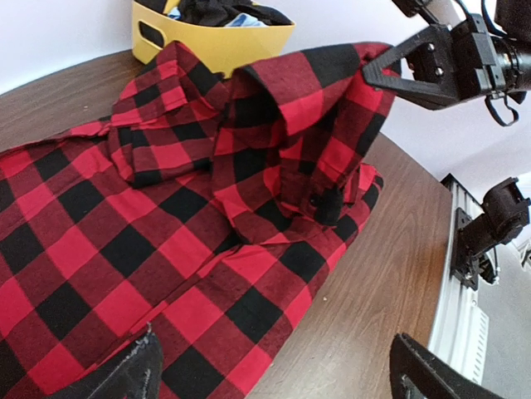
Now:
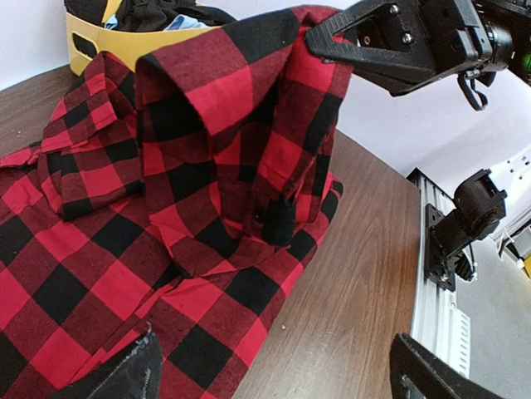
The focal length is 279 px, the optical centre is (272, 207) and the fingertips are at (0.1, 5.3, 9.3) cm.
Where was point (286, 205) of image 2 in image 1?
[338, 193]
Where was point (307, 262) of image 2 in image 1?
[349, 243]
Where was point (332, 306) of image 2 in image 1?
[367, 286]
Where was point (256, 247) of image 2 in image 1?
[307, 225]
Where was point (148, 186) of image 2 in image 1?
[216, 165]
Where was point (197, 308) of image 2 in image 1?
[254, 272]
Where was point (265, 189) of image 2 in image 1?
[321, 179]
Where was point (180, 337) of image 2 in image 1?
[237, 296]
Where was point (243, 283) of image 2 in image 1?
[294, 254]
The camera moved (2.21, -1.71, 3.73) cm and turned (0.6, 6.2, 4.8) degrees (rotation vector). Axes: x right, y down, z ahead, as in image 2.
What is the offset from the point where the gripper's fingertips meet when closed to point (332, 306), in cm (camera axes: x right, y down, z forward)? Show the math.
Match in image 1: (367, 286)
Lens distortion: small
Without the rotation = (367, 286) rotated by (-0.6, -6.2, -4.8) degrees = (341, 280)
Shift in y = 280 - 306 = -26 px
Pixels from centre = 280 - 207 = 73 px
Depth = (focal length * move down - pixels from centre * move ahead) / shift = (279 * (-1.71) - 73 * 3.73) / (-26) = (-477.09 - 272.29) / (-26) = -749.38 / (-26) = 28.8 cm
Right of the camera ≈ 6.5 cm
Down from the camera ≈ 10.7 cm
From the fingertips = (right, down, depth) - fingertips = (6.5, 10.7, 28.8) - (0.1, 5.3, 9.3) = (6.4, 5.4, 19.5) cm
Would closing now pinch that exact spot? no
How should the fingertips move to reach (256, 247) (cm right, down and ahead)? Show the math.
Match in image 1: (307, 225)
Lens distortion: small
Without the rotation = (307, 225) rotated by (-0.6, -6.2, -4.8) degrees = (278, 226)
Shift in x = 278 - 256 = 22 px
Pixels from centre = 278 - 272 = 6 px
Depth = (focal length * move right - pixels from centre * move ahead) / shift = (279 * 2.21 - 6 * 3.73) / 22 = (616.59 - 22.38) / 22 = 594.21 / 22 = 27.0 cm
Right of the camera = (x - centre x) * depth / focal length = (256 - 272) * 27.0 / 279 = -1.5 cm
Down from the camera = (y - centre y) * depth / focal length = (247 - 207) * 27.0 / 279 = 3.9 cm
From the fingertips = (right, down, depth) - fingertips = (-1.5, 3.9, 27.0) - (0.1, 5.3, 9.3) = (-1.6, -1.4, 17.7) cm
Would closing now pinch that exact spot? no
